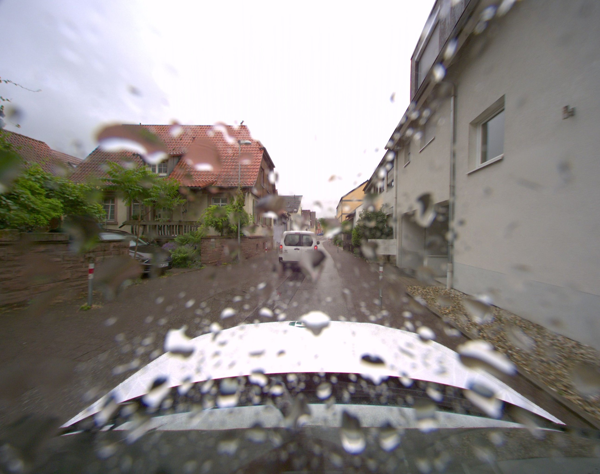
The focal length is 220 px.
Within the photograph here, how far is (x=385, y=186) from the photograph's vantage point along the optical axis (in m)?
15.3

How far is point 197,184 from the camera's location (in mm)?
11732

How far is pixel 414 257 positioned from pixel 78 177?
20447 millimetres

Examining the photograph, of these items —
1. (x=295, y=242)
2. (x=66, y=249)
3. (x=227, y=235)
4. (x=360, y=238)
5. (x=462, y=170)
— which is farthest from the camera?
(x=360, y=238)

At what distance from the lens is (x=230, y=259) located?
11597 millimetres

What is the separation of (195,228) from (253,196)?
4.20m

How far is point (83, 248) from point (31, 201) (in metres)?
1.96

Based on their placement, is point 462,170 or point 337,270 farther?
point 337,270

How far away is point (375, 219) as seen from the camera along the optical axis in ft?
41.5

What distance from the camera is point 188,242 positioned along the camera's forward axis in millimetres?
11071

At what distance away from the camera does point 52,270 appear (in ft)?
15.9

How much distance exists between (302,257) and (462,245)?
5701 millimetres

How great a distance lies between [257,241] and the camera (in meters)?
15.5

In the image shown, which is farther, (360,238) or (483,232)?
(360,238)

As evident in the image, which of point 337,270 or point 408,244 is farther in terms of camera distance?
point 408,244

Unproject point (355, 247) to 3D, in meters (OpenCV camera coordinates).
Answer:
(3.73, 0.84, 16.43)

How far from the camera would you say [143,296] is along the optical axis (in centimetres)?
542

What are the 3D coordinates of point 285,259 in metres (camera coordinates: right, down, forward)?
(-0.83, 1.00, 9.70)

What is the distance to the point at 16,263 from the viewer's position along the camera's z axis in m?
4.31

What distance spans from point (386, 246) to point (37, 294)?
504 inches

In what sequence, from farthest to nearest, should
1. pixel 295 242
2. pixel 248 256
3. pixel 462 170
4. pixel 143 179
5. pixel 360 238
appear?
1. pixel 360 238
2. pixel 248 256
3. pixel 295 242
4. pixel 143 179
5. pixel 462 170

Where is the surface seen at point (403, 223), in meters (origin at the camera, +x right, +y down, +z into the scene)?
(5.32, -0.64, 12.08)

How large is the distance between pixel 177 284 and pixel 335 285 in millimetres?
4846
